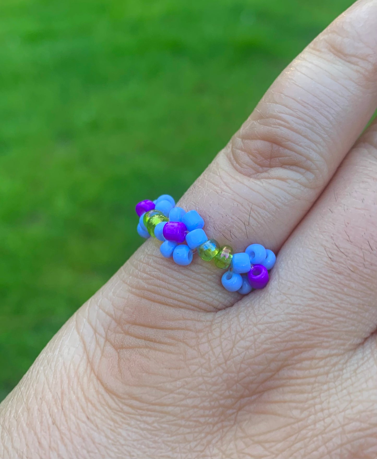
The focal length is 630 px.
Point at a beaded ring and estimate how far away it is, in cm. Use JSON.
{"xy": [195, 240], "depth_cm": 8.7}
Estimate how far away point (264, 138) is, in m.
0.092
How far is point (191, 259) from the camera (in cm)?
8.9
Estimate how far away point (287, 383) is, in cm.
8.4
